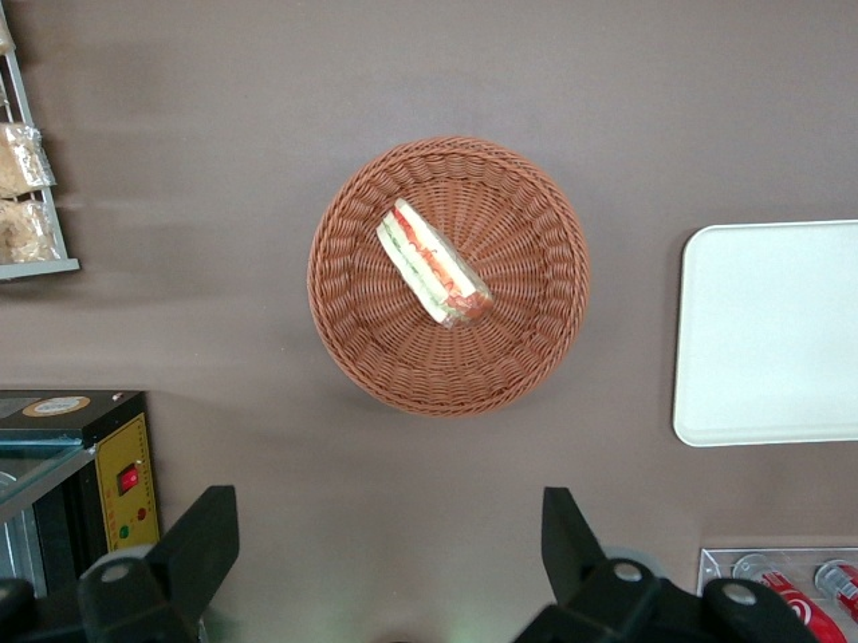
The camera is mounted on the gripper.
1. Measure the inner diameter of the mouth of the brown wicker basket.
27.5 cm
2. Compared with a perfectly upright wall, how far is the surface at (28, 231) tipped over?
75 deg
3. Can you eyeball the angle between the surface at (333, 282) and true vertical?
32 deg
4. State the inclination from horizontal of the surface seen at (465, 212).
2 deg
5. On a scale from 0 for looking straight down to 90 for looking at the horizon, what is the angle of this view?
11 deg
